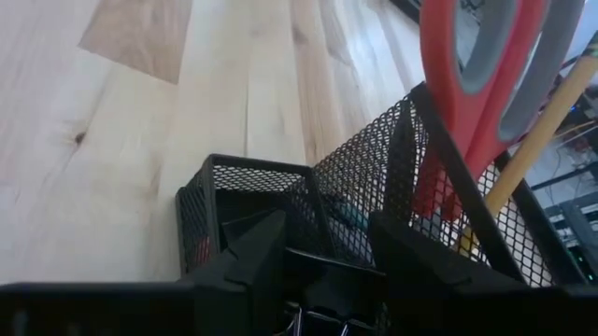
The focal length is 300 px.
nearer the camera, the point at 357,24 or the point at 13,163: point at 13,163
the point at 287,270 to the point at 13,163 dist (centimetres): 10.4
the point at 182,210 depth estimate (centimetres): 12.9
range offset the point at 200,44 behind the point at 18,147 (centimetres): 8.5
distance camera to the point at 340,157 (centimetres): 14.1
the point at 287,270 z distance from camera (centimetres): 9.9
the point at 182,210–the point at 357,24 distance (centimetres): 35.7
